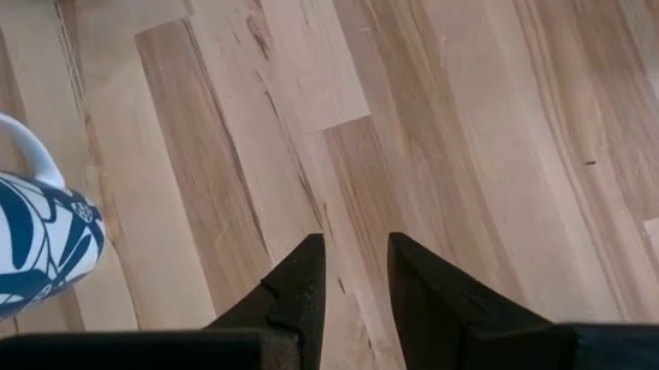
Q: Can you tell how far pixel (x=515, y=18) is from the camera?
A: Somewhere near 24.2 centimeters.
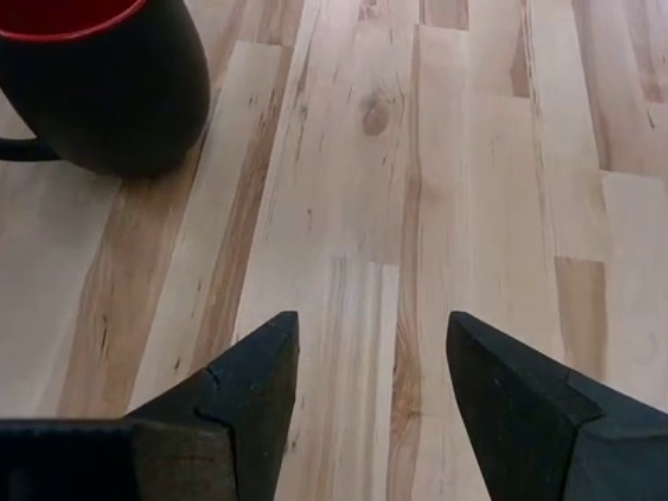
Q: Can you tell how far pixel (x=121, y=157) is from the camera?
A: Somewhere near 24.8 centimeters.
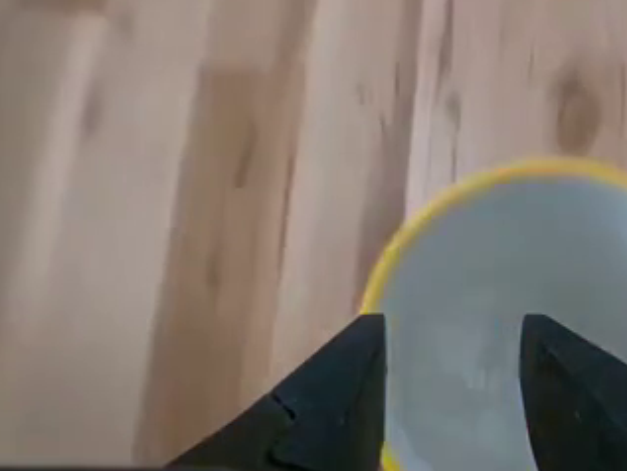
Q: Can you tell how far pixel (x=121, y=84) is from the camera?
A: Somewhere near 27.1 centimeters.
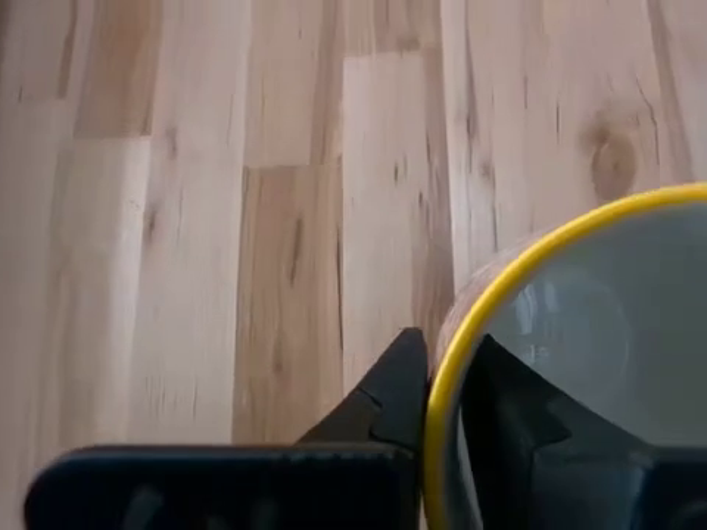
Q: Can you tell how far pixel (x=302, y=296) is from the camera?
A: Somewhere near 19.5 centimeters.
